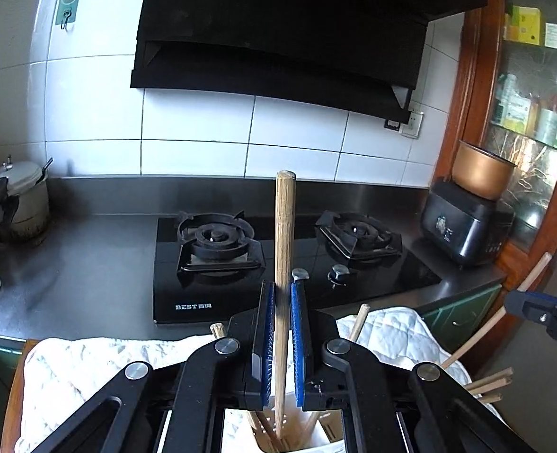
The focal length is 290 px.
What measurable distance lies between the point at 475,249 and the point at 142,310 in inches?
36.43

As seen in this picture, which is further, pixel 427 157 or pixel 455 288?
pixel 427 157

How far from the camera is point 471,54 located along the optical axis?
87.0cm

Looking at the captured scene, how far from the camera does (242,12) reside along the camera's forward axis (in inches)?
23.18

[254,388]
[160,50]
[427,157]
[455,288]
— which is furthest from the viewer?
[427,157]

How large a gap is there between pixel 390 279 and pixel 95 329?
69.0cm

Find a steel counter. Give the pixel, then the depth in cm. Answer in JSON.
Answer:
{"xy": [92, 250], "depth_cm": 62.4}

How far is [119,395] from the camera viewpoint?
0.056 meters

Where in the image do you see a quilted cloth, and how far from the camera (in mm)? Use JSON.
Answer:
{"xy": [92, 363], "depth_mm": 341}

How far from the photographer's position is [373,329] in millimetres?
520

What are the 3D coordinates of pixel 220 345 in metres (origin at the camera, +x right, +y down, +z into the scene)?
(-0.017, 0.036, 0.081)

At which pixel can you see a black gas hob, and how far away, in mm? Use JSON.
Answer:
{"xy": [237, 286], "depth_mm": 620}

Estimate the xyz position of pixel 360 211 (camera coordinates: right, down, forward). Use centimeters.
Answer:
(31.6, -5.7, 109.2)

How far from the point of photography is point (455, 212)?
2.647 feet

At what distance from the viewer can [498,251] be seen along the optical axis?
0.798 m

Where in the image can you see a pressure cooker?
(18,198)

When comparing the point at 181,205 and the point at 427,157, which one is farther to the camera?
the point at 427,157

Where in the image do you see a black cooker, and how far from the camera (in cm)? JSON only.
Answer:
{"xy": [463, 231], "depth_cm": 78.3}

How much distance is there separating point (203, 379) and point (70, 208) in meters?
0.916

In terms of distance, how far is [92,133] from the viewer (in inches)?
27.30

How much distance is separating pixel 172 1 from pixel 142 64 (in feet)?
0.594

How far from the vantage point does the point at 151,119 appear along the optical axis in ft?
2.424
